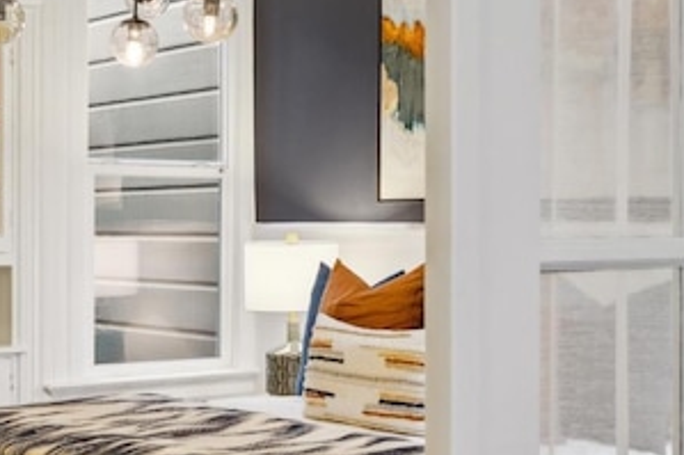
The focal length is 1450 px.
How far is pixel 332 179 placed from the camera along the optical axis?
20.8 feet

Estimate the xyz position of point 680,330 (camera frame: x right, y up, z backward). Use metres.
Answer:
(0.40, -0.12, -1.76)

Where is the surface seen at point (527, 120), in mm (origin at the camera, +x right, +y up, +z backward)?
(199, 115, -1592)

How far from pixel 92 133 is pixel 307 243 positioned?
106 centimetres

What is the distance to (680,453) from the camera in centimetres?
177

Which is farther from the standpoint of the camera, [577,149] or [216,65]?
[216,65]

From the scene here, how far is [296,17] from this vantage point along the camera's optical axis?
654cm

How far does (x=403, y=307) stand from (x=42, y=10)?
2.34 metres

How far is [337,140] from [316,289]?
2.85 feet

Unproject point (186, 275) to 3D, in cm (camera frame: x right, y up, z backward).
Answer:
(-71, -22, -657)

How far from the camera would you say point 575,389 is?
1.66m

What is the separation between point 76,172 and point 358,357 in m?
2.25

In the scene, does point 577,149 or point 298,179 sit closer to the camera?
point 577,149

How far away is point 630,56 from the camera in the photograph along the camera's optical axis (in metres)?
1.74

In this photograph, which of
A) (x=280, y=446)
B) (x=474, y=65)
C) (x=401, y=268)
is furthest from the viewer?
(x=401, y=268)

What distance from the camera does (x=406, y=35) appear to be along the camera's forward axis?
237 inches

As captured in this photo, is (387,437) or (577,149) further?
(387,437)

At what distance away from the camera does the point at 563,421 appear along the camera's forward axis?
165cm

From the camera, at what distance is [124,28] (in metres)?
4.50

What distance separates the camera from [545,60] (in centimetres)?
164

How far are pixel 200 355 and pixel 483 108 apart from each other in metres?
5.19

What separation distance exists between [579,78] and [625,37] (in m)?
0.09

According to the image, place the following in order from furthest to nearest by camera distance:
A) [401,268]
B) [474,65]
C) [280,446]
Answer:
[401,268]
[280,446]
[474,65]
